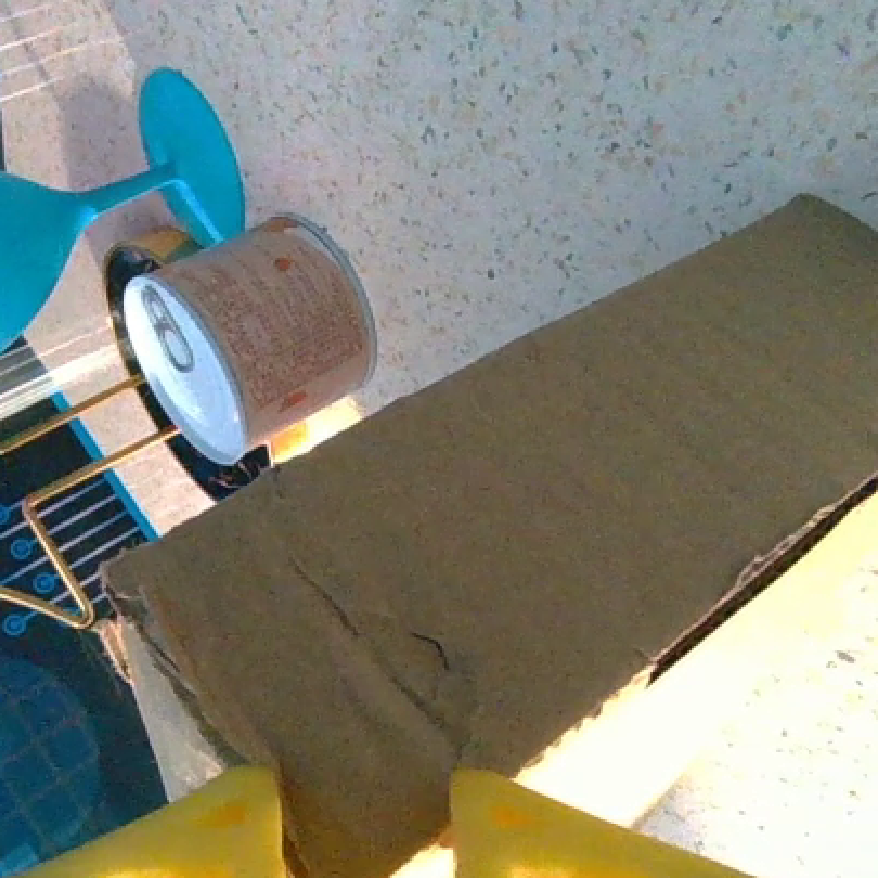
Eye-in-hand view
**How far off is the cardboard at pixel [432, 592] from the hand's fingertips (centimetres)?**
3.1 centimetres

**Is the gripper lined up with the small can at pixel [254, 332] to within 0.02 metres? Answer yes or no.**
No

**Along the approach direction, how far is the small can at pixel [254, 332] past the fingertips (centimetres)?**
21.3 centimetres

